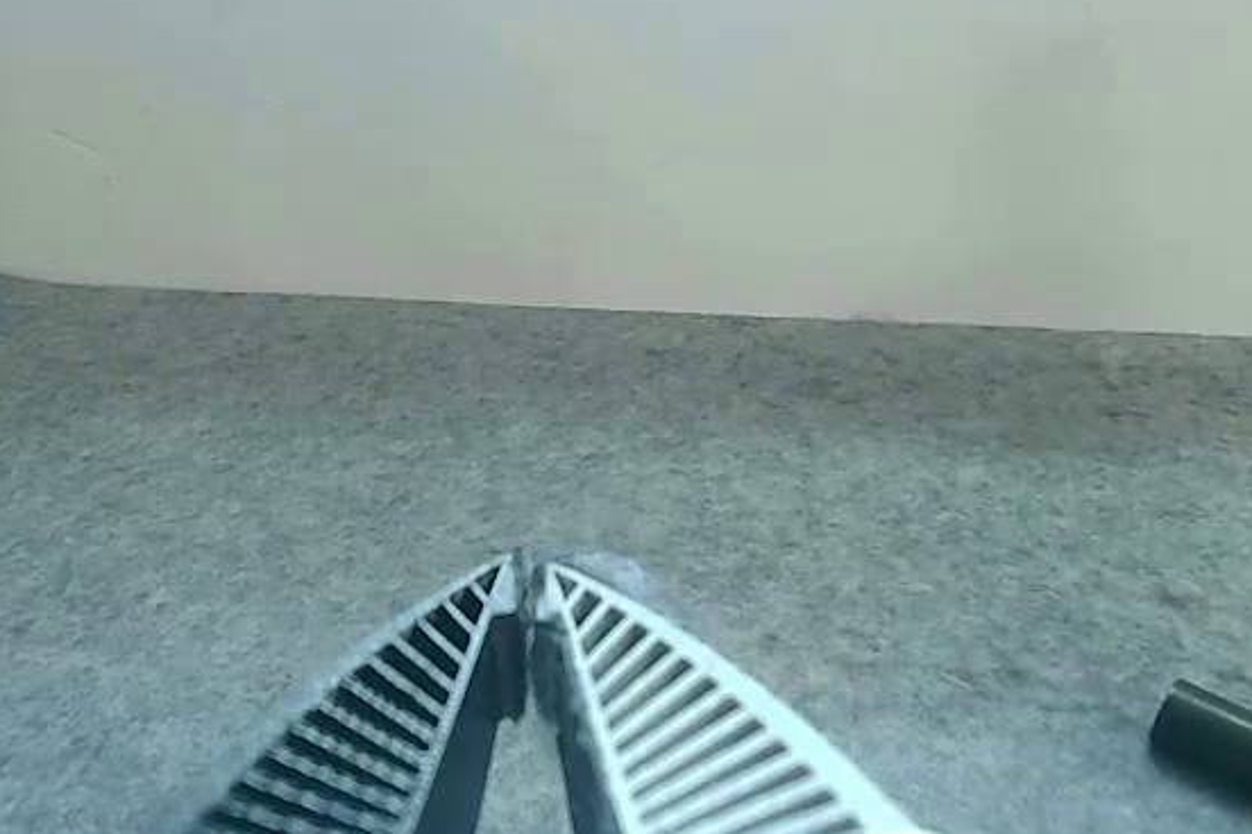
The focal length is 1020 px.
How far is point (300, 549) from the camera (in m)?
0.34
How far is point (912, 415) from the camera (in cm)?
39.5
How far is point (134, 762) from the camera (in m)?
0.27
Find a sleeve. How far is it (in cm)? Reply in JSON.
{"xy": [1225, 746], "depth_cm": 24.8}
